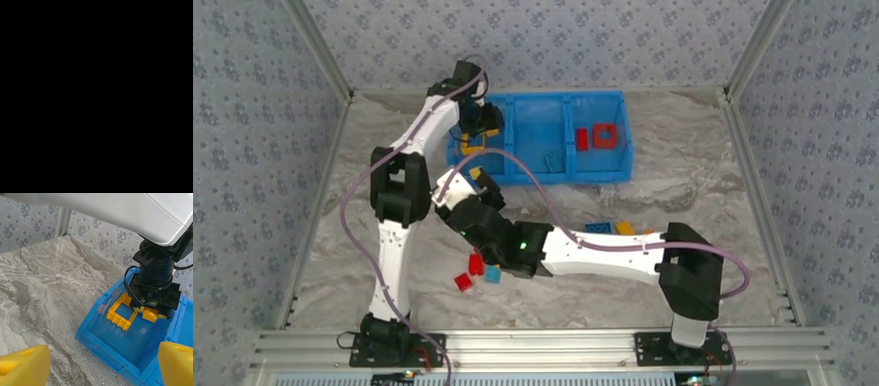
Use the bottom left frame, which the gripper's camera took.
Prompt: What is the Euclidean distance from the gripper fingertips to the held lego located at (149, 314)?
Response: approx. 0.282 meters

